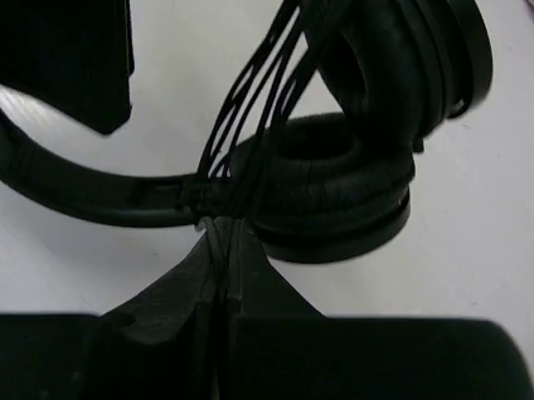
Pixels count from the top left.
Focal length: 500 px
* **d(the headphones seen at [404, 57], the round black ear cup seen at [334, 204]) (centimeters):** 5.2
* **the round black ear cup seen at [334, 204] measured width (centimeters):** 5.4
